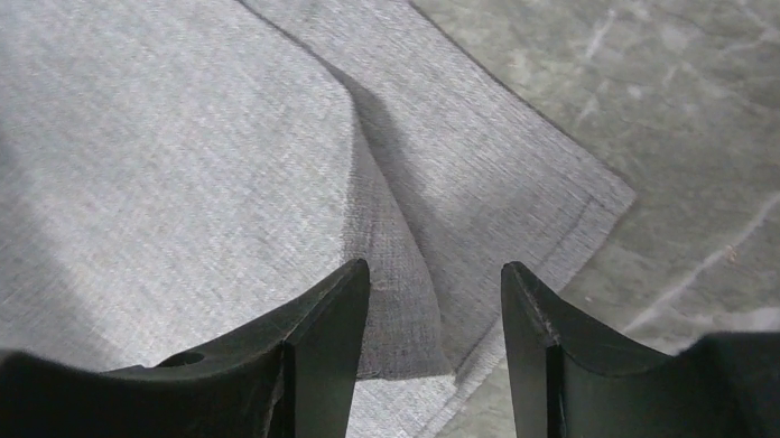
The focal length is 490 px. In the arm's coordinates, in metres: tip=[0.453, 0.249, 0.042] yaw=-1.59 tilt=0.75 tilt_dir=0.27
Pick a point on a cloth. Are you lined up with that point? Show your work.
Cloth: pixel (241, 131)
Spot straight below the gripper: (459, 249)
Error right in the image: about -0.087 m
Error up in the image: about 0.043 m
Image right, in the arm's axes = (cos(yaw), sin(yaw)) = (cos(-1.59), sin(-1.59)) = (-0.019, -1.000)
Image up, in the arm's axes = (-sin(yaw), cos(yaw)) = (1.000, -0.019)
Move = error right * image right + error up * image up = -0.087 * (-0.019, -1.000) + 0.043 * (1.000, -0.019) = (0.045, 0.086) m
New position = tip + move = (0.453, 0.249) + (0.045, 0.086) = (0.498, 0.335) m
Distance to move = sqrt(0.045^2 + 0.086^2) = 0.097 m
Lined up (within 0.02 m)? 0.097 >= 0.02, so no
